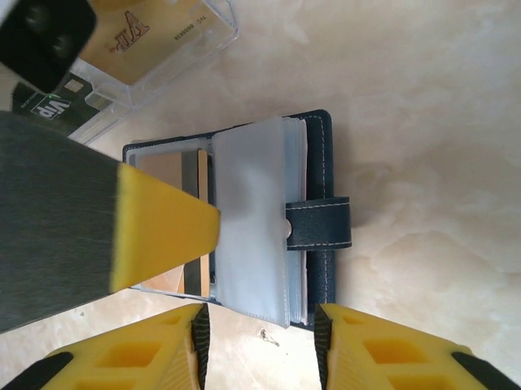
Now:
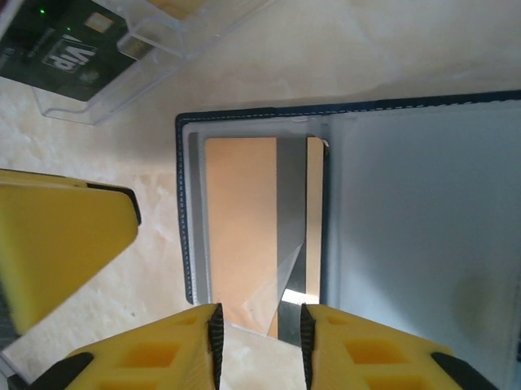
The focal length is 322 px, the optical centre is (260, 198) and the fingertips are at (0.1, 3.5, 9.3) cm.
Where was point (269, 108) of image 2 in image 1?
[180, 137]
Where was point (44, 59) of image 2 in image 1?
[32, 109]
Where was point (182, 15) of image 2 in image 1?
[131, 82]
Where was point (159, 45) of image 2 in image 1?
[115, 100]
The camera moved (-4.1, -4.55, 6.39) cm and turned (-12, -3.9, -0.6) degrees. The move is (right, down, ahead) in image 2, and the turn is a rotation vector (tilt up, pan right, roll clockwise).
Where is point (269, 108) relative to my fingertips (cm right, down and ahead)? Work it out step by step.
Same point in image 1: (180, 137)
Lens distortion: small
Corrected for the turn = (180, 137) rotated by (12, 3.9, 0.6) degrees = (200, 64)
Shift in x = 200 − 269 = -69 px
Pixels from centre = 200 − 260 = -60 px
Depth = (focal length × move right − pixels from centre × move ahead) / shift = (322 × (-4.1) − (-60) × 6.39) / (-69) = (-1320.2 − (-383.4)) / (-69) = -936.8 / (-69) = 13.6 cm
Right of the camera = (x − centre x) × depth / focal length = (269 − 260) × 13.6 / 322 = 0.4 cm
Down from the camera = (y − centre y) × depth / focal length = (108 − 198) × 13.6 / 322 = -3.8 cm
Offset = (right, down, depth) − fingertips = (0.4, -3.8, 13.6) − (0.1, 3.5, 9.3) = (0.3, -7.3, 4.3) cm
Would closing now pinch that exact spot? no
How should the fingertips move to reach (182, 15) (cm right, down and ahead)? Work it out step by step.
Same point in image 1: (131, 82)
Lens distortion: small
Corrected for the turn = (131, 82) rotated by (12, 3.9, 0.6) degrees = (145, 1)
Shift in x = 145 − 182 = -37 px
Pixels from centre = 145 − 260 = -115 px
Depth = (focal length × move right − pixels from centre × move ahead) / shift = (322 × (-4.1) − (-115) × 6.39) / (-37) = (-1320.2 − (-734.85)) / (-37) = -585.35 / (-37) = 15.8 cm
Right of the camera = (x − centre x) × depth / focal length = (182 − 260) × 15.8 / 322 = -3.8 cm
Down from the camera = (y − centre y) × depth / focal length = (15 − 198) × 15.8 / 322 = -9.0 cm
Offset = (right, down, depth) − fingertips = (-3.8, -9.0, 15.8) − (0.1, 3.5, 9.3) = (-3.9, -12.5, 6.5) cm
Would closing now pinch that exact spot? no
